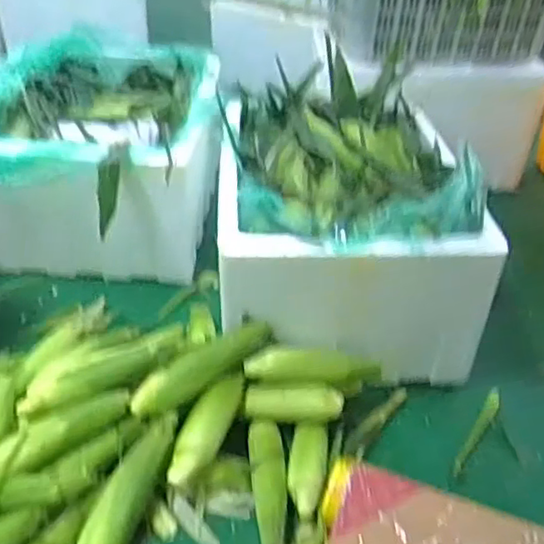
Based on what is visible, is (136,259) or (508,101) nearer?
(136,259)

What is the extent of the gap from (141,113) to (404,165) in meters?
0.68

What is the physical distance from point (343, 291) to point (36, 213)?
667 mm

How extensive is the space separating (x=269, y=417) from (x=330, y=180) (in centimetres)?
44.6

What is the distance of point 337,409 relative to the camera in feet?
3.23

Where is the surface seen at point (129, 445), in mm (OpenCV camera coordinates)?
(-212, 258, 920)

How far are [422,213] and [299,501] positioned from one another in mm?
469

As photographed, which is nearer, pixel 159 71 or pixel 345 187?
pixel 345 187

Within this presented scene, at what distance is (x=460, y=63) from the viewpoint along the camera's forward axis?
1585 millimetres

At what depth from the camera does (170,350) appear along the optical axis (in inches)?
37.86

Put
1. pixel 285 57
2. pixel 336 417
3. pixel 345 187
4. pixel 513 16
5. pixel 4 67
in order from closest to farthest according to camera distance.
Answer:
1. pixel 336 417
2. pixel 345 187
3. pixel 4 67
4. pixel 513 16
5. pixel 285 57

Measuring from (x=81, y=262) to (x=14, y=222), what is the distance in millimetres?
157

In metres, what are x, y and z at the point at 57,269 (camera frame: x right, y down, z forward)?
(-0.466, -0.007, 1.337)

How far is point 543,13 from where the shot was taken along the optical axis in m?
1.49

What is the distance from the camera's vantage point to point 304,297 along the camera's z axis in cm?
103.5

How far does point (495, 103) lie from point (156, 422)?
1270mm

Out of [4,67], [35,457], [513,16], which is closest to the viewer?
[35,457]

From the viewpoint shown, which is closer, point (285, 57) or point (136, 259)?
point (136, 259)

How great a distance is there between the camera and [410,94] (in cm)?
161.9

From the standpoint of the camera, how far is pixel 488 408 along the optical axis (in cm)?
107.7

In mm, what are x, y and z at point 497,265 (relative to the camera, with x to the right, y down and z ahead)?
(368, -10, 978)

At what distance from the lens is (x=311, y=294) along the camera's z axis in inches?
40.41

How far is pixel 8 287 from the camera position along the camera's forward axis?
1.30 m
